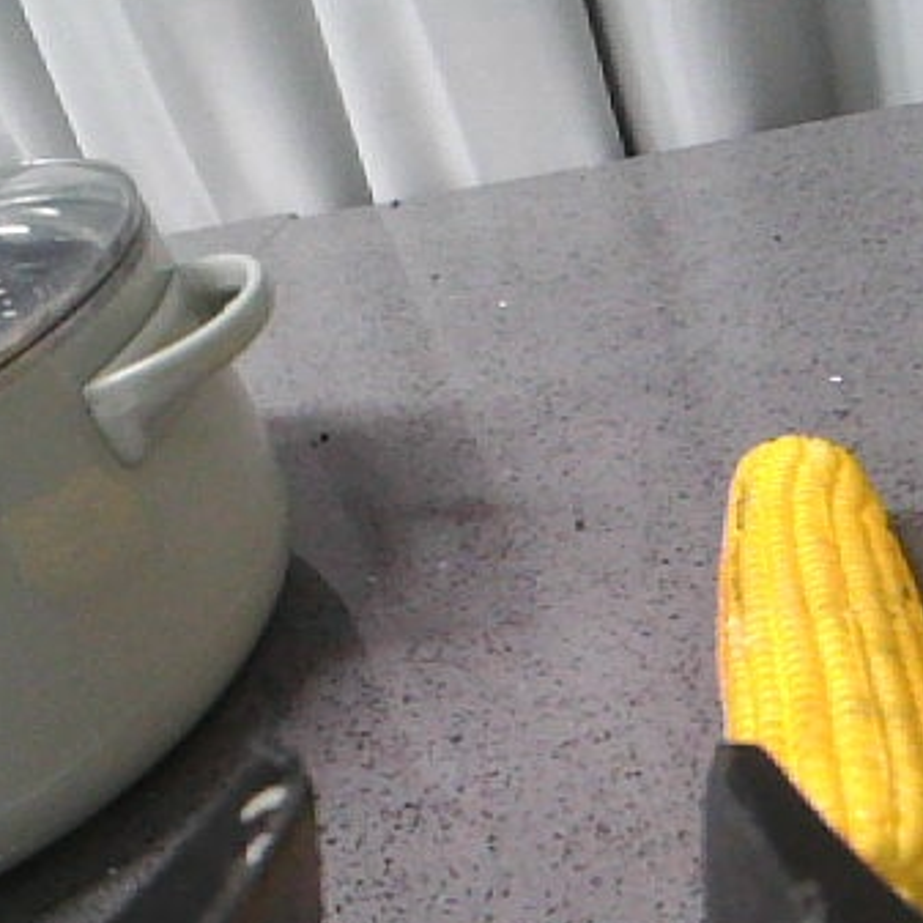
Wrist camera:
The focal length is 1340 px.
The corn at [831, 669] lies ahead of the gripper tips, along the gripper axis, by 156 millimeters.
Measured against the claw, the corn at [831, 669] lies right.
